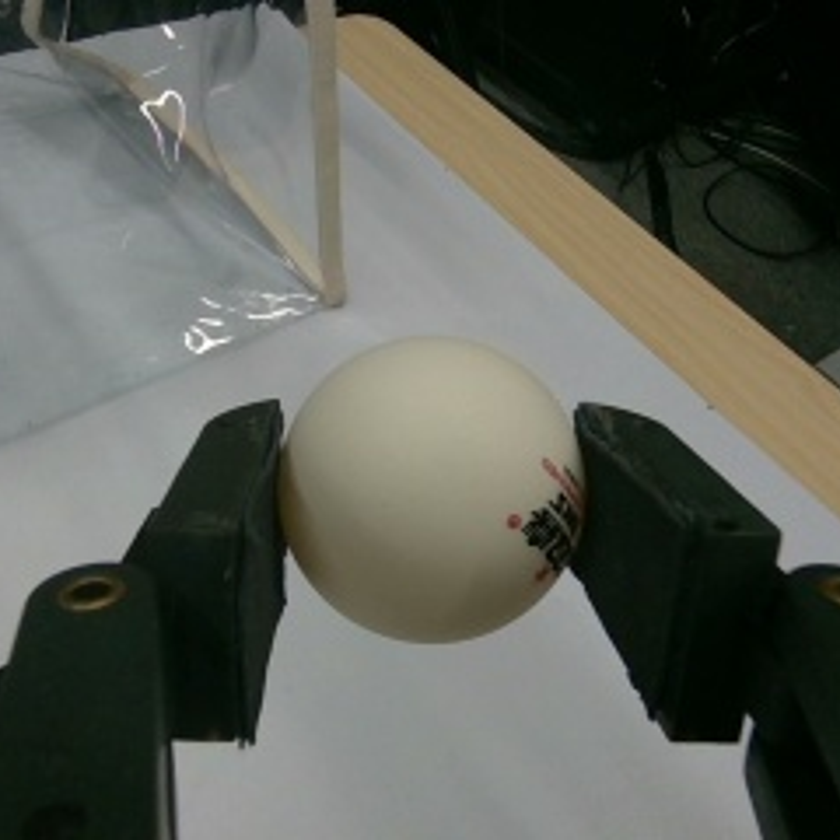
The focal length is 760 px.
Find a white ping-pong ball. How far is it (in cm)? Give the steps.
Pixel: (432, 470)
Endpoints: (281, 488), (579, 488)
Size in the image = 579 − 281 = 298 px
Physical size ≈ 3.4 cm
Depth = focal length × physical size / size in the image = 760 × 3.4 / 298 = 8.7 cm
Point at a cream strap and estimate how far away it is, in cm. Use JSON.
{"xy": [323, 274], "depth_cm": 34.8}
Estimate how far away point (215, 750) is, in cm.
24.0
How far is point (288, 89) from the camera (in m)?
0.312
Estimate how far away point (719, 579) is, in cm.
7.0
